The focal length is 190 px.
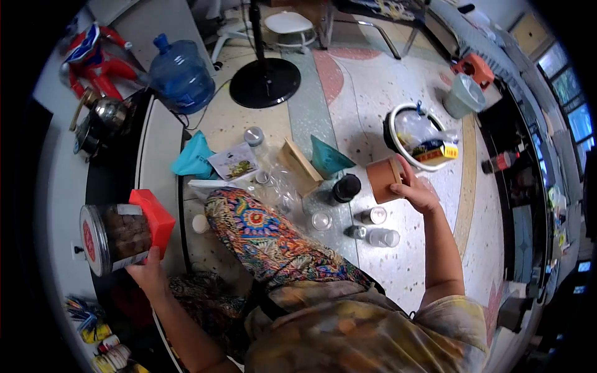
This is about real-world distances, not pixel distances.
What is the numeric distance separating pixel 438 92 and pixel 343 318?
1.42 meters

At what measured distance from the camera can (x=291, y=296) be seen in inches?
12.89

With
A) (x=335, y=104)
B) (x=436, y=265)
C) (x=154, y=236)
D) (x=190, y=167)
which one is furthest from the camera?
(x=335, y=104)

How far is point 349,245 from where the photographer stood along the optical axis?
2.540 feet

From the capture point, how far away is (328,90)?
2.955 ft

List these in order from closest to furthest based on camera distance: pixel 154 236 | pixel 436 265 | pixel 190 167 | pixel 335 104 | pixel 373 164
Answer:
pixel 154 236 → pixel 436 265 → pixel 373 164 → pixel 190 167 → pixel 335 104

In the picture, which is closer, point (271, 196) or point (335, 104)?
point (271, 196)

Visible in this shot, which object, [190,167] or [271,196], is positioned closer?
[190,167]

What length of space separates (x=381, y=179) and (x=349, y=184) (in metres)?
0.18

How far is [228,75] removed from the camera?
0.88 m

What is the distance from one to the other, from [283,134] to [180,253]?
0.67 m

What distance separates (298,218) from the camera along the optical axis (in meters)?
0.76

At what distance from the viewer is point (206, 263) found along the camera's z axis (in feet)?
2.32

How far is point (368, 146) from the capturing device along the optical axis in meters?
0.85

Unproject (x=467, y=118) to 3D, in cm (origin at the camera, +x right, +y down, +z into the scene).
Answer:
(117.6, -55.4, 96.0)

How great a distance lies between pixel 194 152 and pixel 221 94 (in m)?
0.51

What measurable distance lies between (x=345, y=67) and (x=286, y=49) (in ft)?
1.33

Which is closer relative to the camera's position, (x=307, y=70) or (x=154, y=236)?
(x=154, y=236)

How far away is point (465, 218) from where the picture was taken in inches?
32.51

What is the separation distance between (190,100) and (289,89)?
526 millimetres

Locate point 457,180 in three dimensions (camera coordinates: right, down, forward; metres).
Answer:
(0.866, -0.080, 0.867)

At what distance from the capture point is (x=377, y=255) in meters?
0.77

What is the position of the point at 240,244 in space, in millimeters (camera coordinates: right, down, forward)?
(-135, 100, 350)
